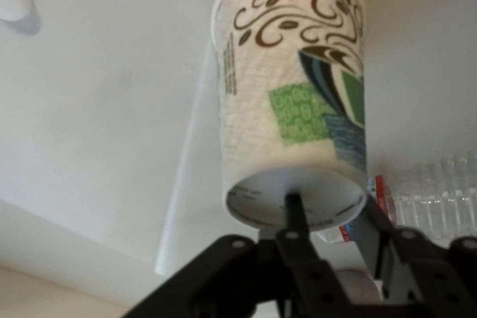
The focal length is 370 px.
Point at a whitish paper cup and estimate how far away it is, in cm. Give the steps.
Location: (288, 43)
Endpoints: (220, 115), (364, 114)
Apparent span = sqrt((364 - 220)^2 + (115 - 114)^2) = 144 px
True span: about 6.0 cm
Depth = focal length * true span / apparent span = 370 * 6.0 / 144 = 15.4 cm
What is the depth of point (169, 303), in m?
0.092
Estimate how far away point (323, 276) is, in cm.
9.7
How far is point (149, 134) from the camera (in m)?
0.303
